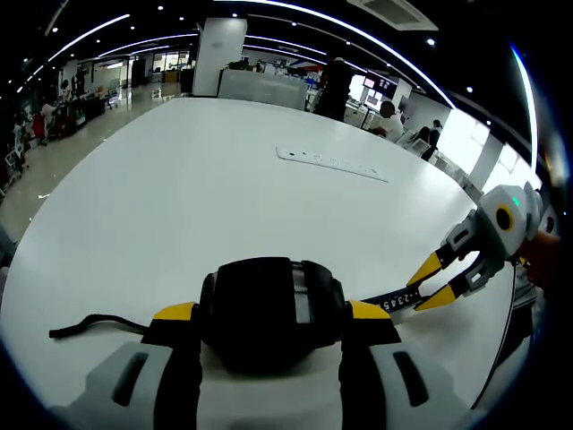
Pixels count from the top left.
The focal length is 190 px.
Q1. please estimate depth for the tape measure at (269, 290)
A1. 8.4 centimetres

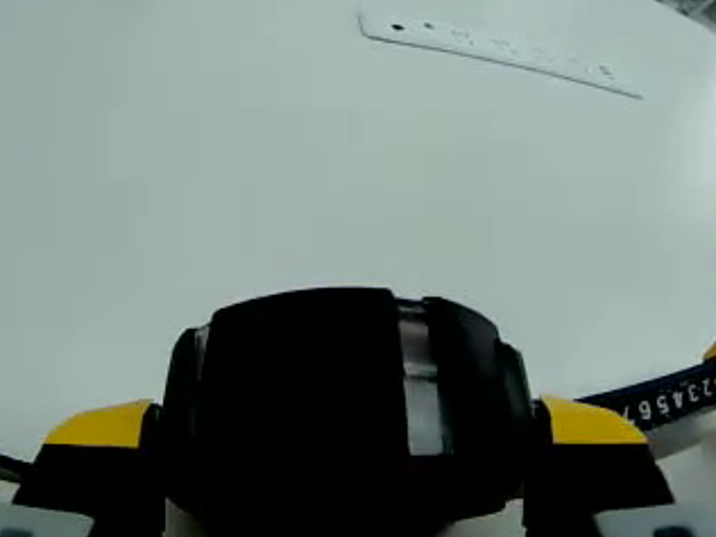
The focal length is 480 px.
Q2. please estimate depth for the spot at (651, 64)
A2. 50.8 centimetres

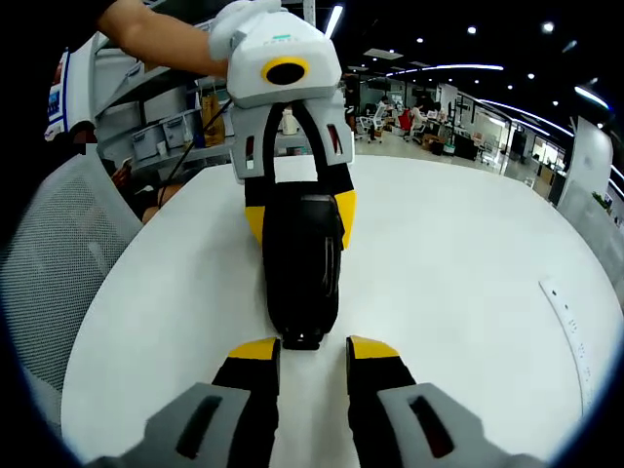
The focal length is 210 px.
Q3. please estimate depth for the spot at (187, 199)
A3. 31.9 centimetres

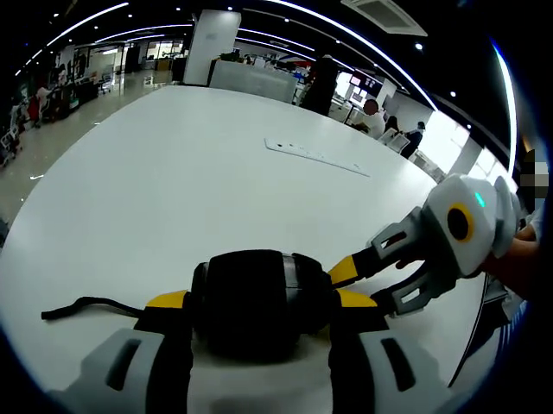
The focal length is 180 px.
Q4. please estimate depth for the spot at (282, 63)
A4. 406.6 centimetres

